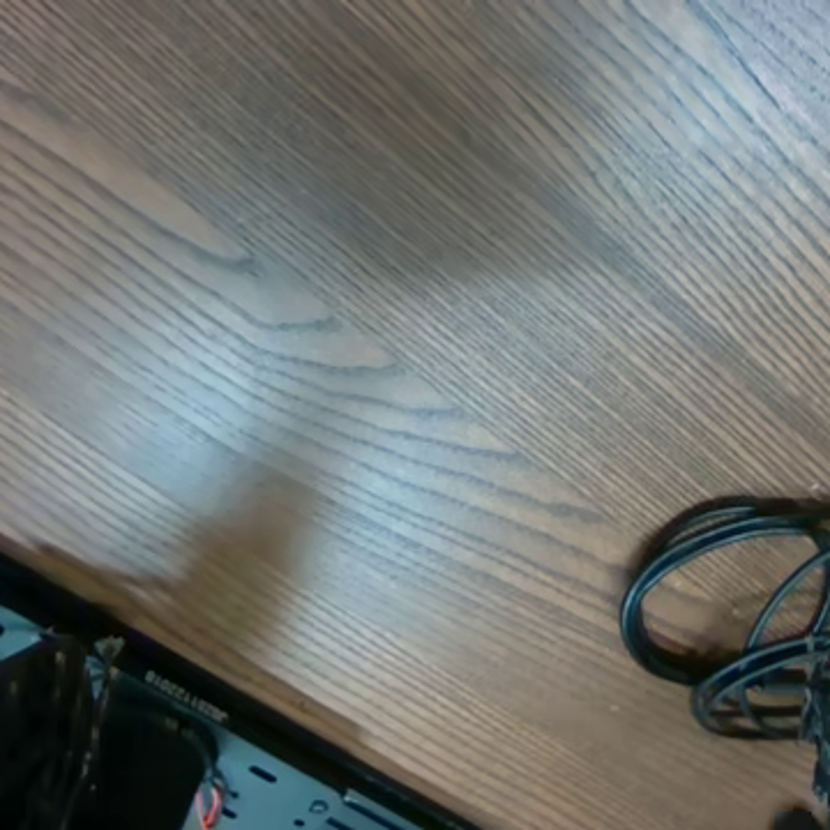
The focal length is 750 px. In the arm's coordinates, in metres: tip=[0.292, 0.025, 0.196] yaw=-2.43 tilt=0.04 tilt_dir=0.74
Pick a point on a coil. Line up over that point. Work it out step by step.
Coil: pixel (725, 512)
Going straight down, the gripper lands at: (487, 263)
Gap right in the image ≈ 0.105 m
Gap up in the image ≈ -0.106 m
Image right, in the arm's axes = (cos(yaw), sin(yaw)) = (cos(-2.43), sin(-2.43)) = (-0.757, -0.653)
Image up, in the arm's axes = (-sin(yaw), cos(yaw)) = (0.653, -0.757)
Move = gap right * image right + gap up * image up = 0.105 * (-0.757, -0.653) + (-0.106) * (0.653, -0.757) = (-0.149, 0.012) m
Target = tip + move = (0.292, 0.025) + (-0.149, 0.012) = (0.143, 0.037) m
Length of the move = sqrt((-0.149)^2 + 0.012^2) = 0.149 m
Lined up before moving (within 0.02 m)? 0.149 >= 0.02, so no
